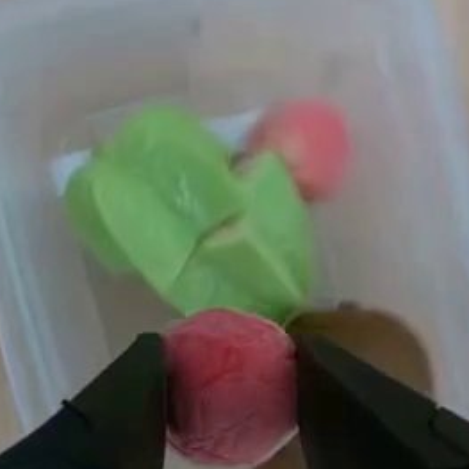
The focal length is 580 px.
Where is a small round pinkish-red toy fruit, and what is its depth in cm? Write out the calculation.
Location: (229, 350)
Endpoints: (230, 311), (230, 464)
Apparent size = 464 - 311 = 153 px
Actual size ≈ 2.7 cm
Depth = focal length · actual size / apparent size = 580 · 2.7 / 153 = 10.2 cm
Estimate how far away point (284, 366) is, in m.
0.100
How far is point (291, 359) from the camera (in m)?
0.101
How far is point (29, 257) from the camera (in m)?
0.180
